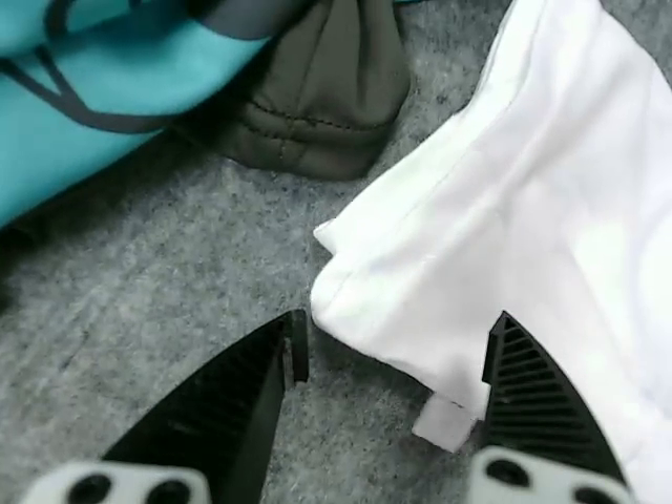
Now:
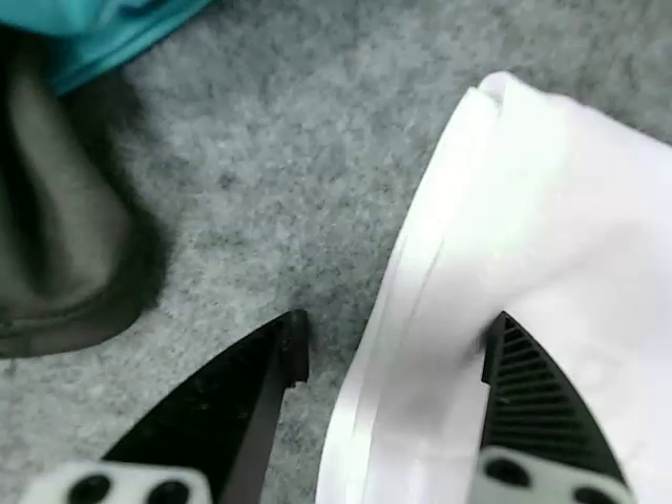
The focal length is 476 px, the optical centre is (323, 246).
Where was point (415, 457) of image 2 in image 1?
hidden
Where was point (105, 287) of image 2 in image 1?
[382, 122]
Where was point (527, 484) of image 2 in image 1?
on the gripper
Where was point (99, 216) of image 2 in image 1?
[398, 73]
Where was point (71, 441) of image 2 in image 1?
[259, 273]
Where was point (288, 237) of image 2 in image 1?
hidden
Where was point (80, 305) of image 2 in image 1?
[368, 125]
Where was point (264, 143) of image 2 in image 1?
[464, 86]
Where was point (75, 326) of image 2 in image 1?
[342, 149]
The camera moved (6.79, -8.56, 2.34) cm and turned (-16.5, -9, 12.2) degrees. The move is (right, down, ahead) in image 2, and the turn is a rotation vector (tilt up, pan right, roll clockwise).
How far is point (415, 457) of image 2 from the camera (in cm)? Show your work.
Match in image 1: hidden, so can't triangulate
Depth ≈ 12.5 cm
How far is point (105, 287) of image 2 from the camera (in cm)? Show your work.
Match in image 1: (382, 122)
Lens distortion: small
With the camera's turn undone = (382, 122) rotated by (16.5, 9, -12.2) degrees = (425, -68)
Disparity in y = -68 − 287 = -355 px
Pixels from centre = -68 − 246 = -314 px
Depth = (focal length × move down − pixels from centre × move ahead) ÷ disparity = (476 × (-8.56) − (-314) × 2.34) ÷ (-355) = (-4074.56 − (-734.76)) ÷ (-355) = -3339.8 ÷ (-355) = 9.4 cm
